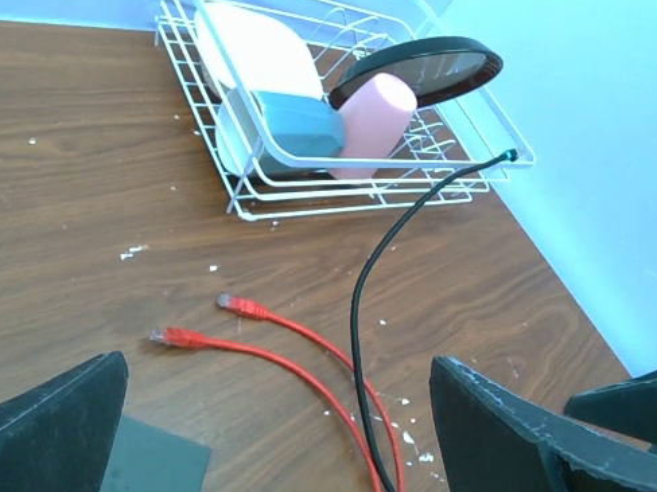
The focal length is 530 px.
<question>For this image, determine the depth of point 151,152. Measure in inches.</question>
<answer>19.7 in</answer>
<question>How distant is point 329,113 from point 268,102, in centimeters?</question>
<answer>7.4 cm</answer>
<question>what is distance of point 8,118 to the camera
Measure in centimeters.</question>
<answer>43.8 cm</answer>
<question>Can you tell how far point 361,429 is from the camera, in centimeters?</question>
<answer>44.7 cm</answer>
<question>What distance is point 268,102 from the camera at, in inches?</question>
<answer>18.5 in</answer>
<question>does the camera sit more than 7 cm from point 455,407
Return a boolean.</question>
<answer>True</answer>
